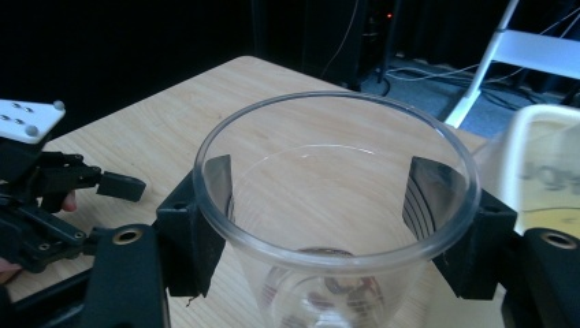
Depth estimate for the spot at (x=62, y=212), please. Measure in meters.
Roughly 0.320 meters from the viewpoint.

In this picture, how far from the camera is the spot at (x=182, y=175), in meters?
It's 0.363 meters away.

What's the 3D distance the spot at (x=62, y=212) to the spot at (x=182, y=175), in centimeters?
About 12.9 centimeters, straight-line.

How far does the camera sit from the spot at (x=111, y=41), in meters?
Roughly 0.949 meters.

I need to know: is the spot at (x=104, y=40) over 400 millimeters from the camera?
Yes.

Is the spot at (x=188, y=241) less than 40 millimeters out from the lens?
No.

